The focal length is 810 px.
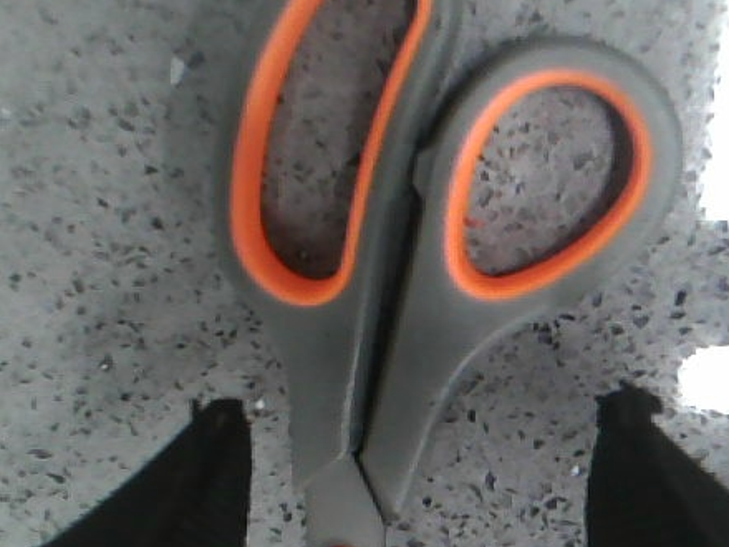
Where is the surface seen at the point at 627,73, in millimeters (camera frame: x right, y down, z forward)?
(45, -34, 135)

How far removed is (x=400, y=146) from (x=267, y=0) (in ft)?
0.120

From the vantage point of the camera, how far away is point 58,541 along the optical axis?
0.266 ft

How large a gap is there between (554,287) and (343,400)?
0.046m

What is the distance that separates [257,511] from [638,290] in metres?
0.091

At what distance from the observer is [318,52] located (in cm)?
15.3

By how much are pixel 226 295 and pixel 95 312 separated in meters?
0.028

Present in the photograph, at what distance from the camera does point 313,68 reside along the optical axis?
15.4cm

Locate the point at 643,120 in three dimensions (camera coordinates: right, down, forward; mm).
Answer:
(47, -26, 134)

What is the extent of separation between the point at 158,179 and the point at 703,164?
0.104m

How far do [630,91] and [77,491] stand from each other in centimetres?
14.0

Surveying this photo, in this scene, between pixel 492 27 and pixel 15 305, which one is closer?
pixel 492 27

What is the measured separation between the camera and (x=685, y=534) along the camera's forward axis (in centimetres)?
8.2

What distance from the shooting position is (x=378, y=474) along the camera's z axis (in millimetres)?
161

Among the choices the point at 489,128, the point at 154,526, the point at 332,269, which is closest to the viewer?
the point at 154,526

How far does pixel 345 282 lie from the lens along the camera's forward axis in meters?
0.151

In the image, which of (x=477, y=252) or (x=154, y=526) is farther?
(x=477, y=252)

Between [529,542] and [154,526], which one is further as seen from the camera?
[529,542]

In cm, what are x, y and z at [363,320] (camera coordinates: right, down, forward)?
(0.0, 0.9, 15.3)

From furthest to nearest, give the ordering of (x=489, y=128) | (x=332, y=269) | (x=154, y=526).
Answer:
(x=332, y=269)
(x=489, y=128)
(x=154, y=526)

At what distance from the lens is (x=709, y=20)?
0.137 meters

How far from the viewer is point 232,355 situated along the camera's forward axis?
6.73 inches

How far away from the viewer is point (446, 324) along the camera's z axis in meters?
0.150
